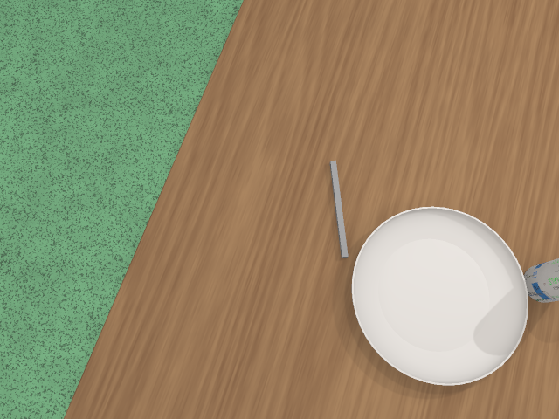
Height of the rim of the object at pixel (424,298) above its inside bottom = 0.025 meters
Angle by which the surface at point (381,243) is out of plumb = 68 degrees
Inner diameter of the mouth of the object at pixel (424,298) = 0.236 meters
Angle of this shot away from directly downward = 16 degrees
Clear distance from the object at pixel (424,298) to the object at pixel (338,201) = 0.016 meters
